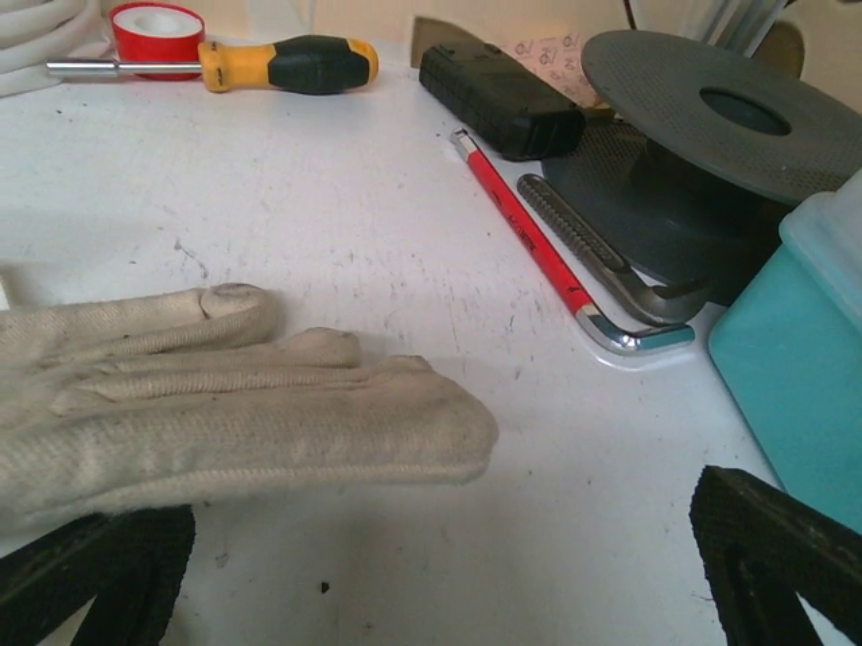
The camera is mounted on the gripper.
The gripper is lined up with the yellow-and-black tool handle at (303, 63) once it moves 8.1 centimeters to the left and 7.0 centimeters up.
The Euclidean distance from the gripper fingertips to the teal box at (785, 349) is 17.9 centimeters.
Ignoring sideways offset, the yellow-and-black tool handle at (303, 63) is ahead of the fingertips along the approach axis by 28.0 centimeters.
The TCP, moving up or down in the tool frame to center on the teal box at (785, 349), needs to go 2.9 centimeters down.
